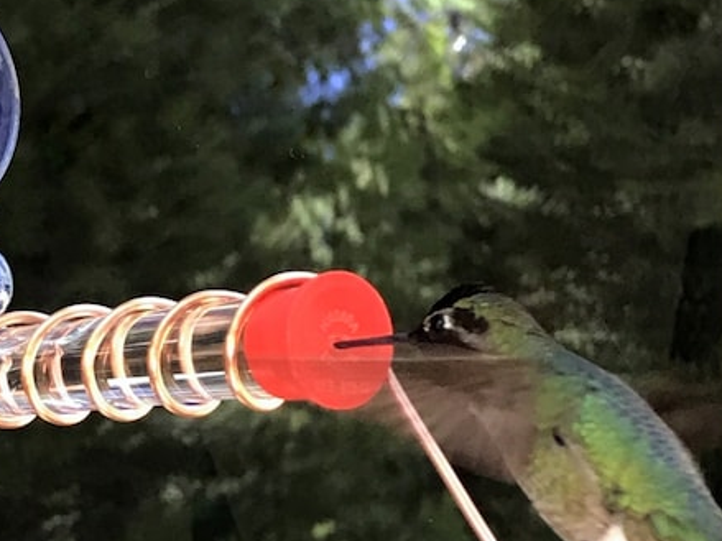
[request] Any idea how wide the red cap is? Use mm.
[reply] 23 millimetres
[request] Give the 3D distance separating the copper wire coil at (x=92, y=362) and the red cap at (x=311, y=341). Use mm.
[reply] 52 millimetres
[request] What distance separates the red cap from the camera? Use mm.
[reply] 283 millimetres
